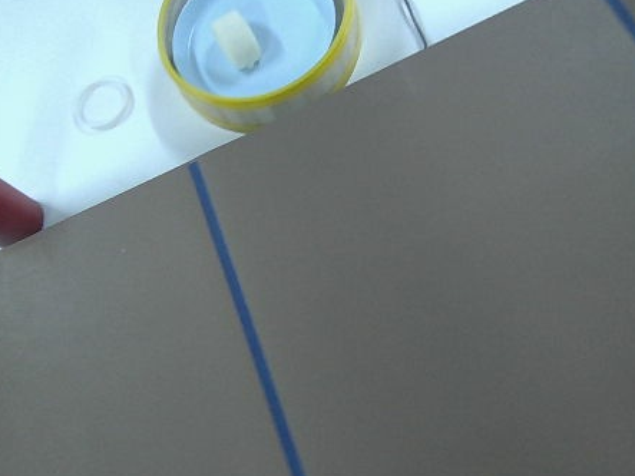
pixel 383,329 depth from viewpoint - 51.3 cm.
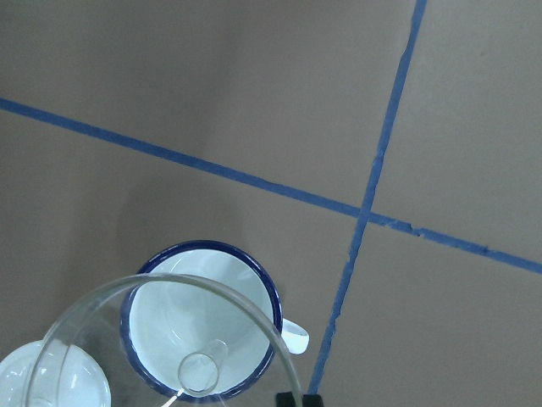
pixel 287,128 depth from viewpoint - 38.0 cm.
